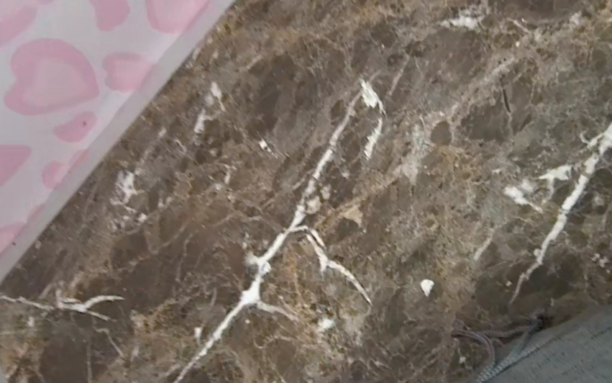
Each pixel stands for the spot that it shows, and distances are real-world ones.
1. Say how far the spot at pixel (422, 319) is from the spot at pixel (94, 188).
329 mm
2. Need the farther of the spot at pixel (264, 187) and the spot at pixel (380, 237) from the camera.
the spot at pixel (264, 187)
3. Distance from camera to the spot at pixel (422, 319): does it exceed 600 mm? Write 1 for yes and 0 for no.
0
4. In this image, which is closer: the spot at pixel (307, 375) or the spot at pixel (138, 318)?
the spot at pixel (307, 375)
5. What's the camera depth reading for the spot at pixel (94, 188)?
487 mm
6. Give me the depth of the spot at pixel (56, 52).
439 mm
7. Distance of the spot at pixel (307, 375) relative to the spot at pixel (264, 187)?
142 mm
